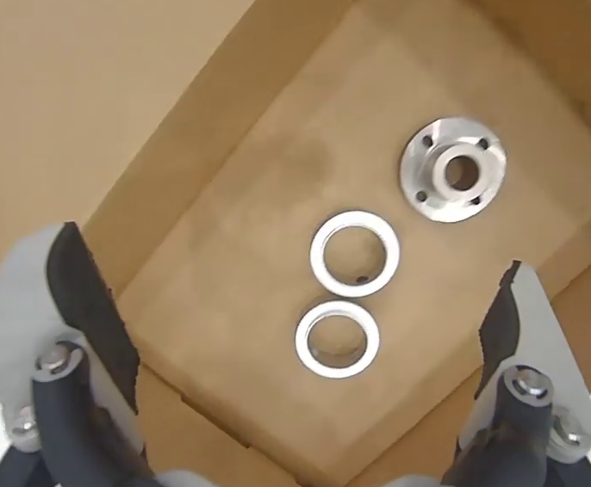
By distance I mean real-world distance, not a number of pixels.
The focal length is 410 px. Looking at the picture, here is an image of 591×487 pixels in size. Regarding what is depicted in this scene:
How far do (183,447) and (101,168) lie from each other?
0.17m

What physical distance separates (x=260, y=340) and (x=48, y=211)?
13.9cm

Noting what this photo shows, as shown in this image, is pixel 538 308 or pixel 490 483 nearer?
pixel 490 483

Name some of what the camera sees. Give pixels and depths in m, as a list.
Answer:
- flanged hub (438, 189): 0.211 m

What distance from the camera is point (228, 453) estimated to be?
0.26 metres

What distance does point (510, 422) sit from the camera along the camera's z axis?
0.07 metres

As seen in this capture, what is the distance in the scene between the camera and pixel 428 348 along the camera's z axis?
9.99 inches

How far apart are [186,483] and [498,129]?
0.23 meters

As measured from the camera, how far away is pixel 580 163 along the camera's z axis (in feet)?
0.73

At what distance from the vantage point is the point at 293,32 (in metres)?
0.19

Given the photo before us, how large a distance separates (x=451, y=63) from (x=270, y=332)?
18.5cm

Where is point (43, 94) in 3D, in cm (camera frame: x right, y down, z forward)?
(-13.3, -7.9, 21.3)

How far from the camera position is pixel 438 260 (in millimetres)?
241

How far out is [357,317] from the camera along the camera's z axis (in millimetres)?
240

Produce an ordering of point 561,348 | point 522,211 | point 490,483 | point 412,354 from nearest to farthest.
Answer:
1. point 490,483
2. point 561,348
3. point 522,211
4. point 412,354

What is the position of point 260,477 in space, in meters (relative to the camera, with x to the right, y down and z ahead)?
(-0.022, 0.150, 0.260)

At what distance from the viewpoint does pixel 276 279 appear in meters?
0.25

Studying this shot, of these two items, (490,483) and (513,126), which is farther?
(513,126)
